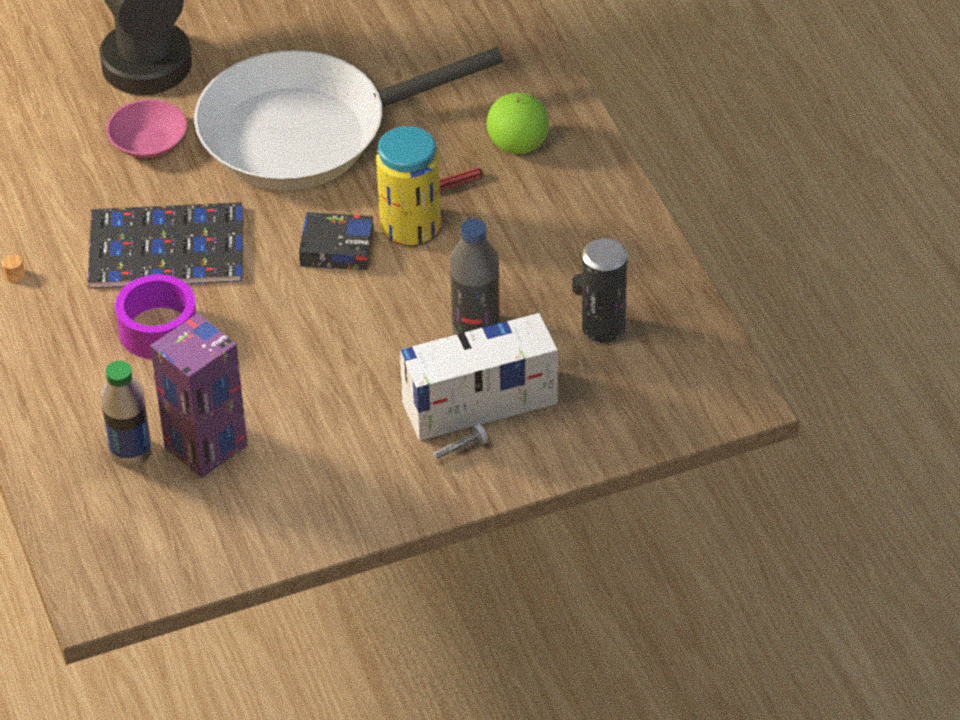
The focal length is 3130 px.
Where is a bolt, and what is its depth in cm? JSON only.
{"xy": [461, 443], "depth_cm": 365.7}
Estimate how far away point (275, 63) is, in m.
4.084
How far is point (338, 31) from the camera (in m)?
4.175
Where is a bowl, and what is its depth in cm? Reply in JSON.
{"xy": [146, 128], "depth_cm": 404.7}
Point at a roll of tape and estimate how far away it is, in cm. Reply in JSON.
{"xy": [148, 299], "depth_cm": 382.0}
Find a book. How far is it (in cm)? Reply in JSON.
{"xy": [166, 244], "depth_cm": 389.3}
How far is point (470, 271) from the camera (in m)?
3.692
